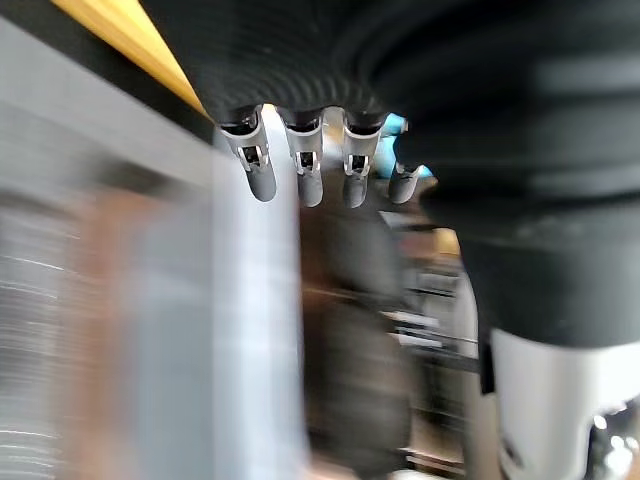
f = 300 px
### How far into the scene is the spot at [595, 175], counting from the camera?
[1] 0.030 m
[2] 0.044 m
[2]

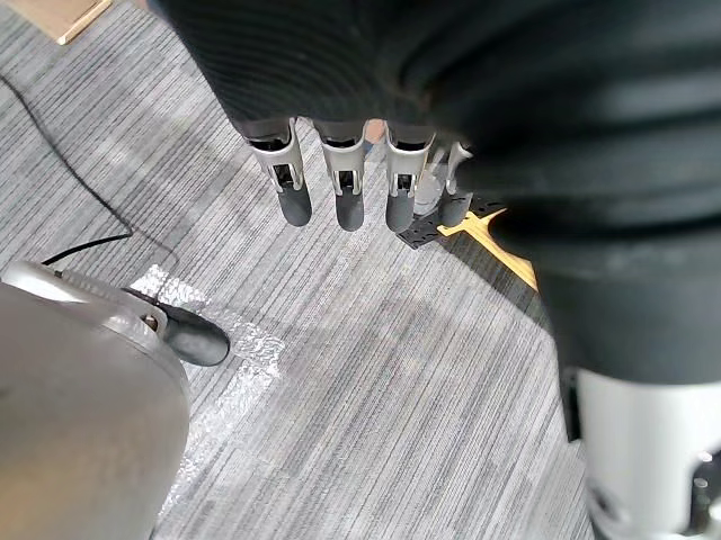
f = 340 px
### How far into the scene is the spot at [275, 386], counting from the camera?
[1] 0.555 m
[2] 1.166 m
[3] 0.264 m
[1]

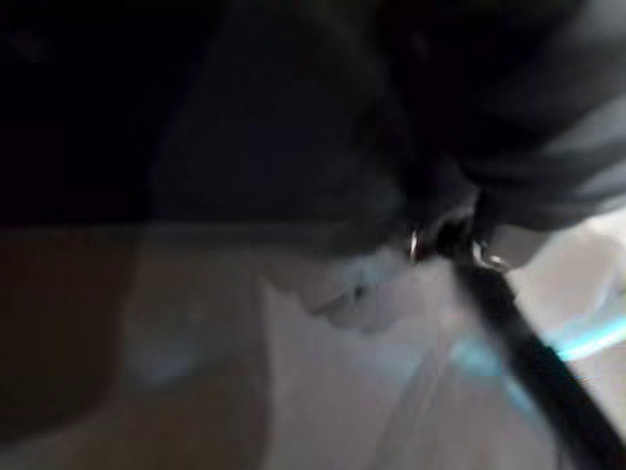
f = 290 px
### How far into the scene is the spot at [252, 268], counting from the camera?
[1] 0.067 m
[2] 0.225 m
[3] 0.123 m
[1]

